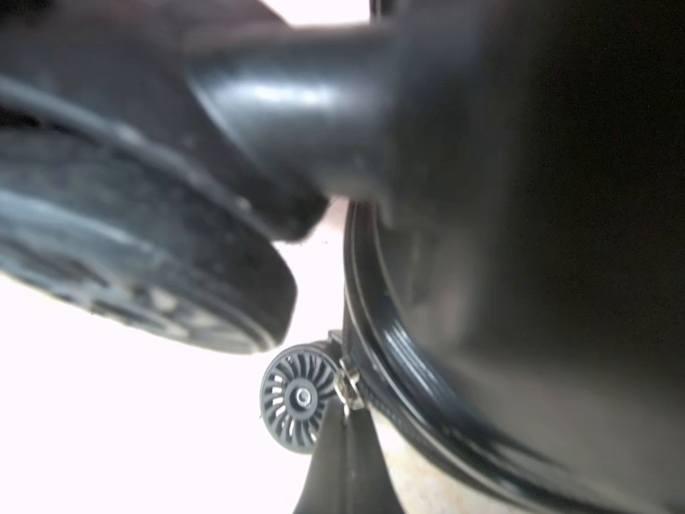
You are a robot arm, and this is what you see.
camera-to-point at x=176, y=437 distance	0.21 m
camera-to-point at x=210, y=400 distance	0.22 m
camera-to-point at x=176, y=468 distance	0.20 m
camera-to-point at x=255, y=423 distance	0.20 m
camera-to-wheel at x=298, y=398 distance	0.18 m
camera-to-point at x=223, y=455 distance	0.20 m
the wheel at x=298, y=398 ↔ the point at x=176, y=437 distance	0.10 m
